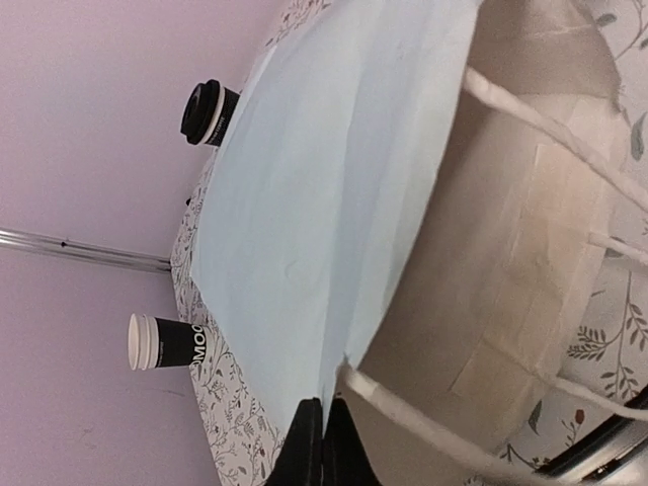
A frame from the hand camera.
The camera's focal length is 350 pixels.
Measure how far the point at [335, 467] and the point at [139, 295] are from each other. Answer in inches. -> 31.7 inches
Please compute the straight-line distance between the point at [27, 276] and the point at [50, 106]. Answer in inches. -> 14.6 inches
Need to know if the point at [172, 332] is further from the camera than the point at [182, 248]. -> no
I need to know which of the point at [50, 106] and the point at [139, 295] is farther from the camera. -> the point at [139, 295]
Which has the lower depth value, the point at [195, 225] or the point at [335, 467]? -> the point at [335, 467]
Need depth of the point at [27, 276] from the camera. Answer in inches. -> 22.4 inches
